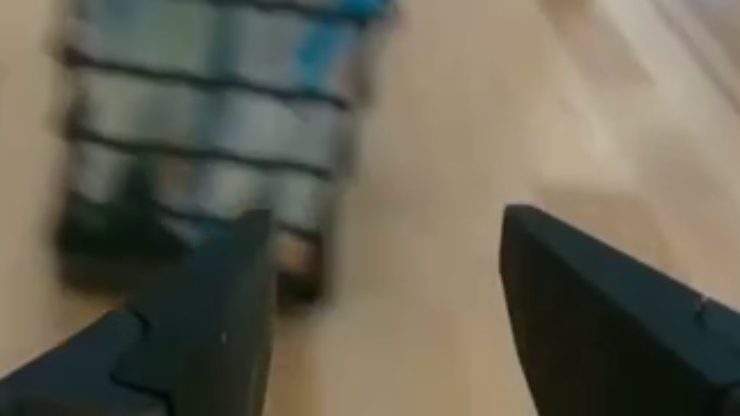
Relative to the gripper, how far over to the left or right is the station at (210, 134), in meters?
Close to 0.039 meters left.
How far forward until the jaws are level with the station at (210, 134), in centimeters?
7.2 centimeters along the approach axis.
